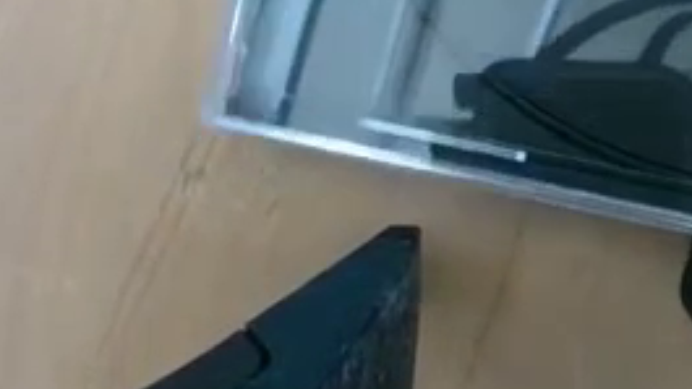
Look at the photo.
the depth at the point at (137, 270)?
11.8 centimeters
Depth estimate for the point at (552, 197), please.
10.5 centimeters
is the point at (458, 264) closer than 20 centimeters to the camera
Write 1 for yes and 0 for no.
1
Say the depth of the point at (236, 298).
11.5 centimeters
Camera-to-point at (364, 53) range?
10.7 centimeters
